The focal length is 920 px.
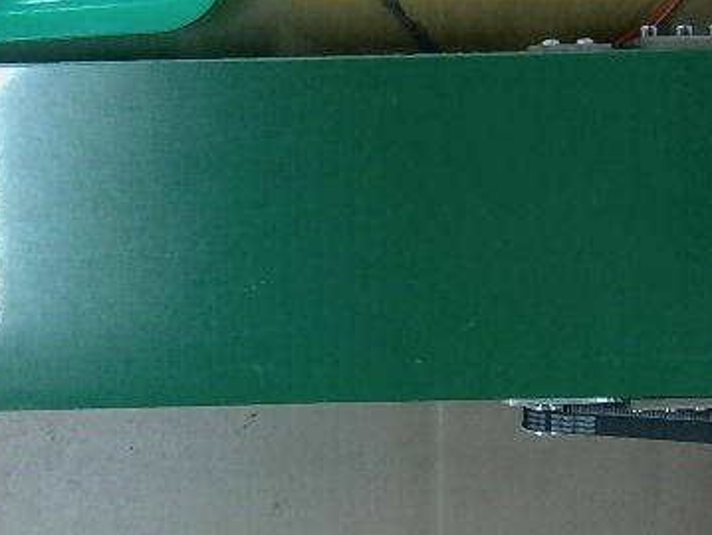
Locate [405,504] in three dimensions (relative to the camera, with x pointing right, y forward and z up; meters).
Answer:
(0.027, 0.488, -0.128)

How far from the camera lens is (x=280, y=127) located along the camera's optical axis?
1.264 ft

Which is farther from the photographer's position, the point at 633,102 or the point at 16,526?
the point at 16,526

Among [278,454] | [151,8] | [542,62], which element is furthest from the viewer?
[278,454]

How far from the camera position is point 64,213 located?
394 millimetres

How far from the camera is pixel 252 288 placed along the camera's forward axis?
1.302 feet

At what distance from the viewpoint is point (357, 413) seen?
48.0 cm

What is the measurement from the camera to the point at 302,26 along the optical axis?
1.471ft

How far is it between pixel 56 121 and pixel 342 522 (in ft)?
0.825

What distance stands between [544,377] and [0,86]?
0.259 meters

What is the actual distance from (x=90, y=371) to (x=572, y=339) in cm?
21.1

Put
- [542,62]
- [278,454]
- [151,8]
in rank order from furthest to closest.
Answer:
[278,454]
[151,8]
[542,62]

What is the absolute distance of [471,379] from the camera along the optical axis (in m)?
0.400

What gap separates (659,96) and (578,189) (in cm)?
5.0

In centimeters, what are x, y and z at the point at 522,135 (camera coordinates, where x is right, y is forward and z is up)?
(7.0, 38.3, 5.5)

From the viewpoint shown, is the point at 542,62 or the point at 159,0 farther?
the point at 159,0

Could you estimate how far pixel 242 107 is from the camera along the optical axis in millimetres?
384

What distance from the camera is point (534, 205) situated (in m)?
0.387

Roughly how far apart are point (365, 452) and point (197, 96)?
8.21 inches

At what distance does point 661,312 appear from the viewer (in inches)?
15.44

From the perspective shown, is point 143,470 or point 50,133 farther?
point 143,470

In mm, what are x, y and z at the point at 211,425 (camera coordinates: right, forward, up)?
(-76, 484, -83)

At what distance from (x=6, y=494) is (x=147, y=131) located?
0.754 feet
